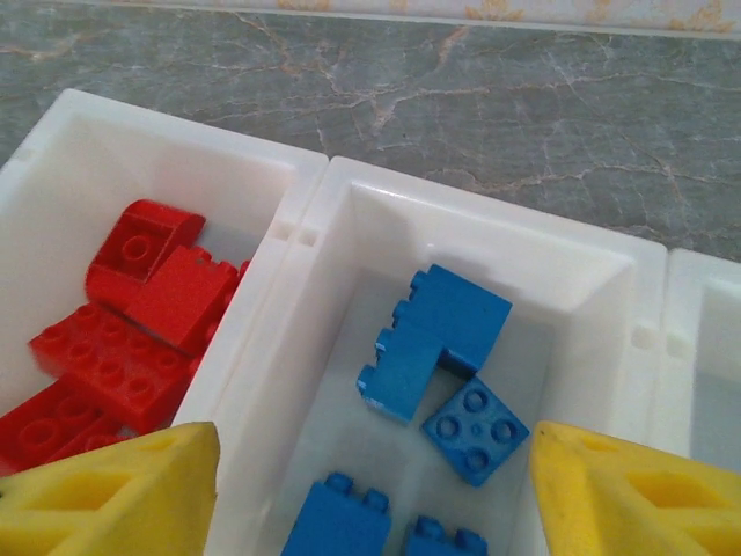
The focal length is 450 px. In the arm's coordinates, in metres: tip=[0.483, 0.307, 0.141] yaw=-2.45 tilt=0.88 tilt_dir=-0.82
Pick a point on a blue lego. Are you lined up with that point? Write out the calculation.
Blue lego: pixel (338, 524)
Spot straight below the gripper: (394, 462)
Gap right in the image ≈ -0.019 m
Gap up in the image ≈ -0.022 m
Image right, in the arm's axes = (cos(yaw), sin(yaw)) = (cos(-2.45), sin(-2.45)) = (-0.770, -0.638)
Image up, in the arm's axes = (-sin(yaw), cos(yaw)) = (0.638, -0.770)
Move = gap right · image right + gap up · image up = -0.019 · (-0.770, -0.638) + (-0.022) · (0.638, -0.770) = (0.001, 0.029) m
New position = tip + move = (0.483, 0.307) + (0.001, 0.029) = (0.484, 0.336) m
Length of the move = √(0.001² + 0.029²) = 0.029 m
Lined up (within 0.02 m)? 0.029 ≥ 0.02, so no
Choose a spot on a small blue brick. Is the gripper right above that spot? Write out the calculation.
Small blue brick: pixel (475, 429)
Spot straight below the gripper: (394, 462)
Gap right in the image ≈ 0.033 m
Gap up in the image ≈ 0.012 m
Image right, in the arm's axes = (cos(yaw), sin(yaw)) = (cos(-2.45), sin(-2.45)) = (-0.770, -0.638)
Image up, in the arm's axes = (-sin(yaw), cos(yaw)) = (0.638, -0.770)
Move = gap right · image right + gap up · image up = 0.033 · (-0.770, -0.638) + 0.012 · (0.638, -0.770) = (-0.018, -0.030) m
New position = tip + move = (0.483, 0.307) + (-0.018, -0.030) = (0.465, 0.277) m
Length of the move = √((-0.018)² + (-0.030)²) = 0.035 m
Lined up (within 0.02 m)? 0.035 ≥ 0.02, so no
